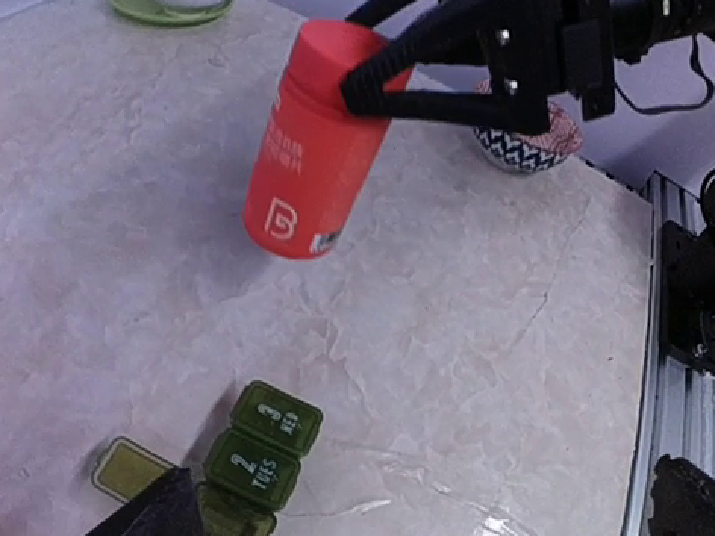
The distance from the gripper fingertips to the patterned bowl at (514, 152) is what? 15.8 inches.
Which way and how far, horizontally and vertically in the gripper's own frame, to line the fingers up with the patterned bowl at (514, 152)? Right by 3.3 inches, down by 2.0 inches.
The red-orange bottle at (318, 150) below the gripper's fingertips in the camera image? Nope.
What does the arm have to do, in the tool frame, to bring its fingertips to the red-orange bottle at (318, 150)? Left by 1.6 inches, up by 1.0 inches, forward by 5.7 inches.
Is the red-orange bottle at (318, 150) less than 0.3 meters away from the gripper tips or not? Yep.
